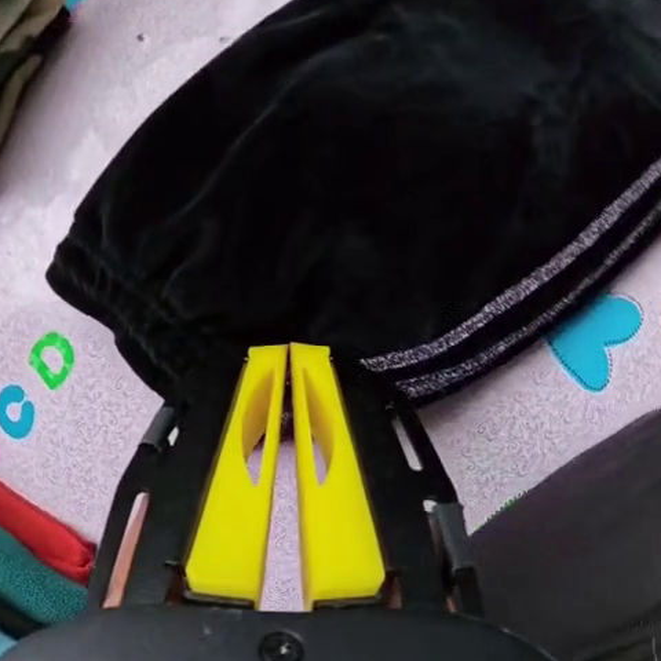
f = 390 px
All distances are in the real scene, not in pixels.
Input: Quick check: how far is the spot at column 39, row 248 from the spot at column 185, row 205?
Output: approximately 0.170 meters
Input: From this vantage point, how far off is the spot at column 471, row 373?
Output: approximately 0.262 meters
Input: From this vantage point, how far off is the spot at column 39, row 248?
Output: approximately 0.283 meters
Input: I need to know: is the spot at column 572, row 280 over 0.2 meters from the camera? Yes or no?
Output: yes
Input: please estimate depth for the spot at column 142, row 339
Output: approximately 0.235 meters
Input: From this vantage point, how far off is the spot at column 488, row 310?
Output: approximately 0.255 meters
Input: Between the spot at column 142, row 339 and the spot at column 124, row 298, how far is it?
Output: approximately 0.031 meters
